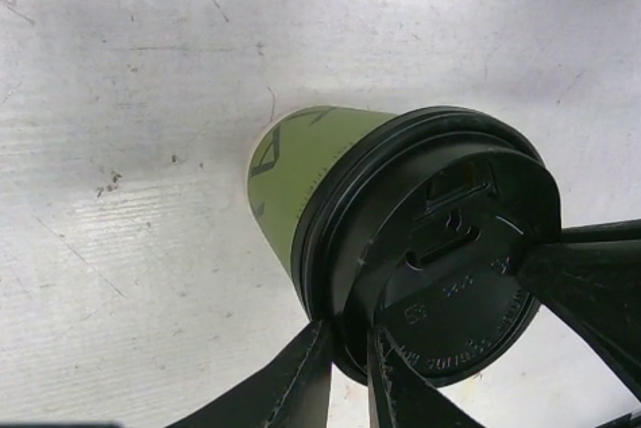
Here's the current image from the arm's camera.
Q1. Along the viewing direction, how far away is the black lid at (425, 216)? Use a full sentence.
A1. From the lens, the black lid at (425, 216) is about 13.7 cm away.

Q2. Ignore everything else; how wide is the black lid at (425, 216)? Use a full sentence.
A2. The real width of the black lid at (425, 216) is roughly 7.7 cm.

